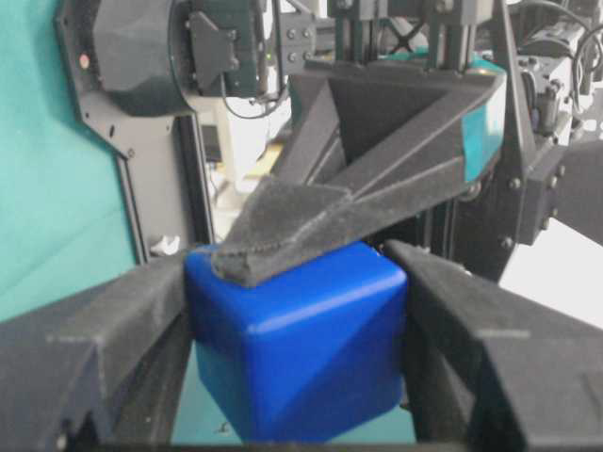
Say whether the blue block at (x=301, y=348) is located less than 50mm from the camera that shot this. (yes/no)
no
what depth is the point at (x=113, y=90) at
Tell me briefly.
Estimated at 531mm.
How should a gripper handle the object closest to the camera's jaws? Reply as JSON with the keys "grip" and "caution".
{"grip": "Close the jaws evenly on two opposite sides", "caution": "Avoid bumping the other robot's dark fingers touching it"}
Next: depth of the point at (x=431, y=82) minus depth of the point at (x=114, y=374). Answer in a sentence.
The point at (x=431, y=82) sits 94mm further back.
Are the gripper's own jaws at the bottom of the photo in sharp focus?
No, the jaws at the bottom look blurry, while the robot parts further up are sharper.
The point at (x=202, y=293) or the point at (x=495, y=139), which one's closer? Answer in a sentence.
Pretty sure it's the point at (x=202, y=293).
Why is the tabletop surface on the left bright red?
It isn't red; it's teal green.
